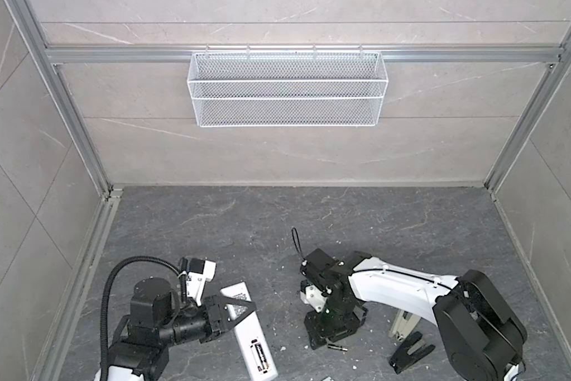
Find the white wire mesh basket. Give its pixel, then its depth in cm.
(219, 96), 95.2 cm
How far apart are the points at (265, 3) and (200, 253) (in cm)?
61.8
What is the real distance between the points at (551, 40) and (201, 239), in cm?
96.9
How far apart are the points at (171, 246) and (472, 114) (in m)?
0.876
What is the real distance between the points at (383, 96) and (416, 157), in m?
0.354
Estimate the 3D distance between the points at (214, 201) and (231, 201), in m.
0.051
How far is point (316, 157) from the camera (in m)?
1.188
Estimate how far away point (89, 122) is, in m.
1.100
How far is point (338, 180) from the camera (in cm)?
125.4
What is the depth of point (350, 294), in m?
0.705
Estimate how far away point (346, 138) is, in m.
1.140
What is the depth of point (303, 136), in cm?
113.6
